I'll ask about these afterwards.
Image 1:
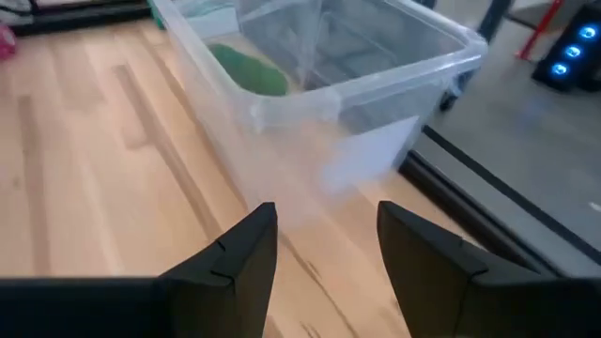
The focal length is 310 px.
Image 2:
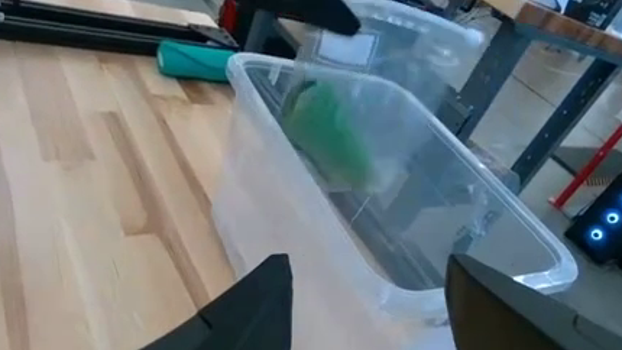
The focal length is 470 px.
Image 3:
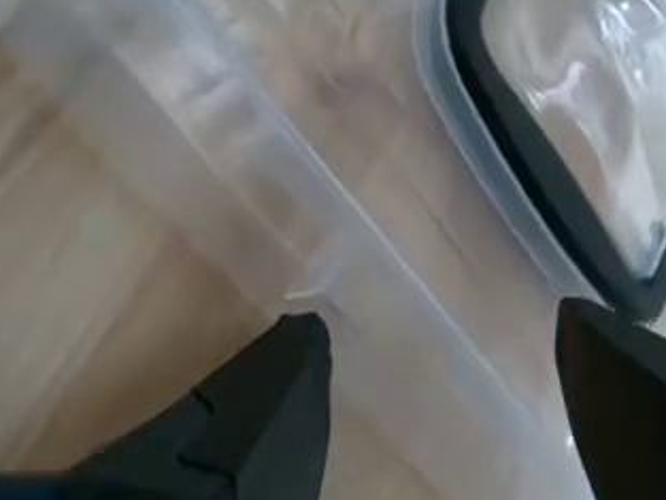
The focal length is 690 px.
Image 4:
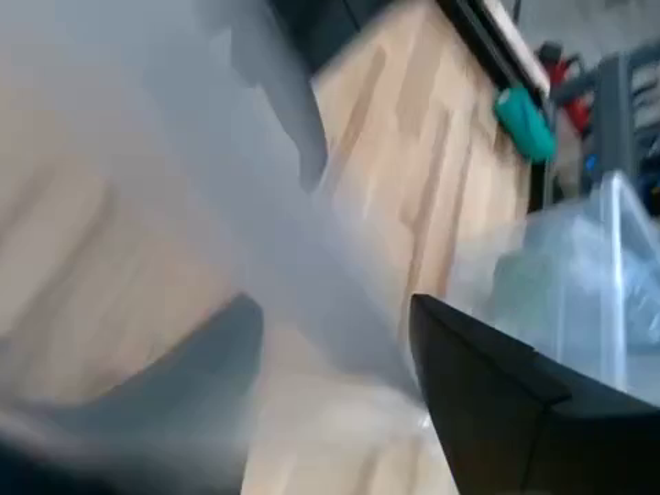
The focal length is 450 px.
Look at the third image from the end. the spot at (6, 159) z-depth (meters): 0.41
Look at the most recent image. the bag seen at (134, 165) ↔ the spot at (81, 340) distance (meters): 0.10
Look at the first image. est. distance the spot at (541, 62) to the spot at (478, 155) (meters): 1.15
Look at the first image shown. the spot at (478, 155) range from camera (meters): 1.56
